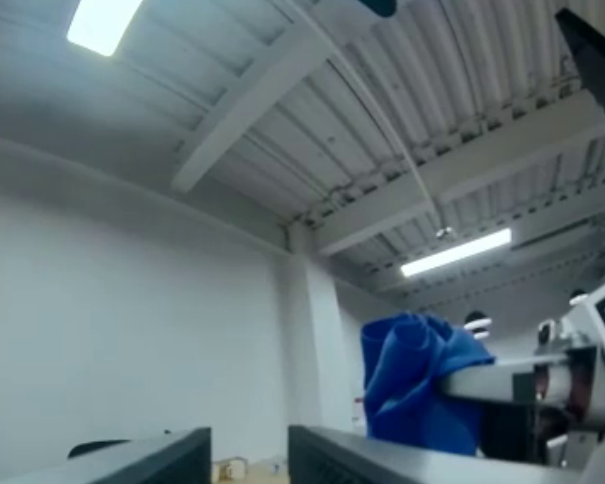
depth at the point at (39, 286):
77.3 cm
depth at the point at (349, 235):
242.8 cm
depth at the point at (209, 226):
184.5 cm
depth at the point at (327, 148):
195.1 cm
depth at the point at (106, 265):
109.3 cm
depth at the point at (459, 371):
17.0 cm
